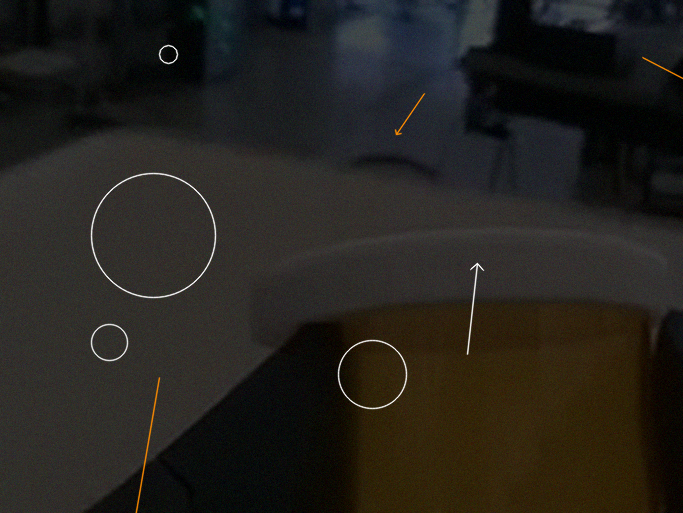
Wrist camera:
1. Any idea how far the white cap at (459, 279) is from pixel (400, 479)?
1.8 cm.
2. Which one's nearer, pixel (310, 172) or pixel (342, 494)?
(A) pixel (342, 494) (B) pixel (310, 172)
A
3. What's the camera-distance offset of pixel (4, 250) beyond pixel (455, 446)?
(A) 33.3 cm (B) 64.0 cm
A
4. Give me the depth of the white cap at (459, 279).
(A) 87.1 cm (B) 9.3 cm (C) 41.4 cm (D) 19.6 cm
B
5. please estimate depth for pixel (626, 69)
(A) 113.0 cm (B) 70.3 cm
A
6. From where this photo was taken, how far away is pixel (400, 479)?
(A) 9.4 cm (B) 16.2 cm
A
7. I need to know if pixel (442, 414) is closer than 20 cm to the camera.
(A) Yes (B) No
A
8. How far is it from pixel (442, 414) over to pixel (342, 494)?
1.1 cm.
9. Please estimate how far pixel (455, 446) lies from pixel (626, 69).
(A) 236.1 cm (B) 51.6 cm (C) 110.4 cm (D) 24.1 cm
C
